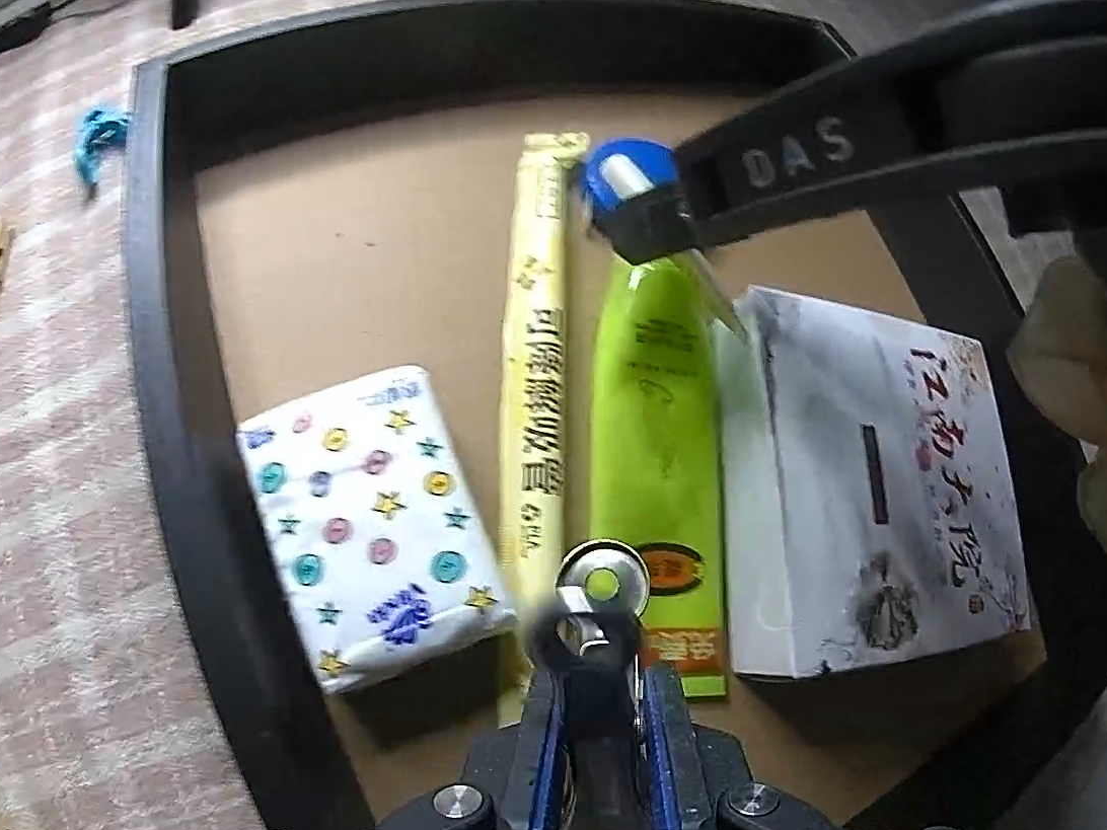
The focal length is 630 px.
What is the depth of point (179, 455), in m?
0.126
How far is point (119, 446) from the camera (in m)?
0.154
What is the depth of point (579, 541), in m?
0.193
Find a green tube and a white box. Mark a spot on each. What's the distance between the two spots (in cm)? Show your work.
Green tube: pixel (655, 411), depth ≈ 19.7 cm
White box: pixel (874, 544), depth ≈ 18.6 cm
Difference across the image ≈ 8.2 cm
Depth difference = 19.7 - 18.6 = 1.1 cm
Distance = √(difference across the image² + depth difference²) = √(8.2² + 1.1²) = 8.3 cm
